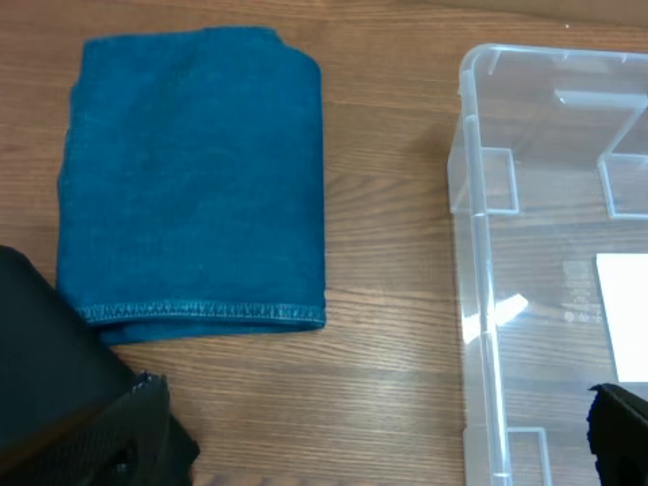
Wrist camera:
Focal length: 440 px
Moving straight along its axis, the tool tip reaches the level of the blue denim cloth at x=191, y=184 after 11.2 inches.
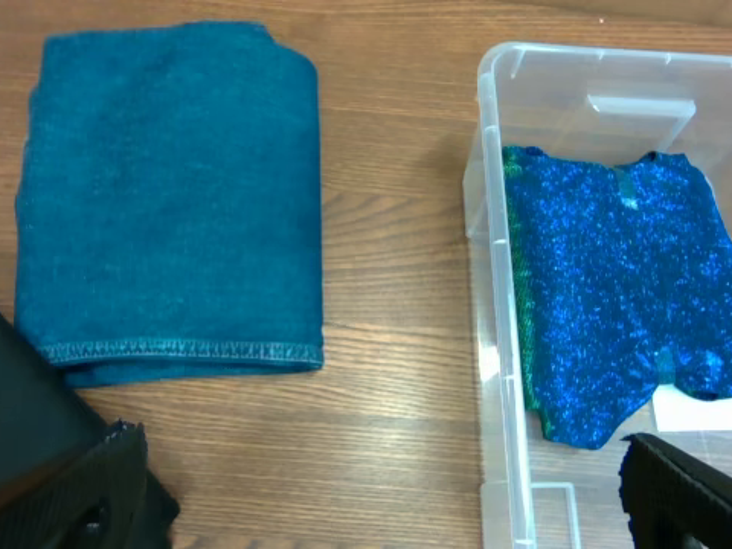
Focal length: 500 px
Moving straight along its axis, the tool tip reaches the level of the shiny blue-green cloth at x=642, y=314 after 10.0 inches.
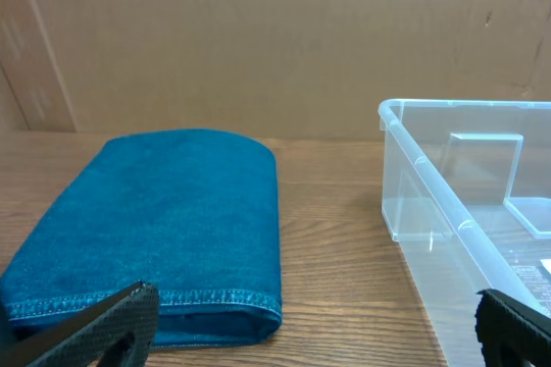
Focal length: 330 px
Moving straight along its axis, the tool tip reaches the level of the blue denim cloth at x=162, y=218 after 7.2 inches.
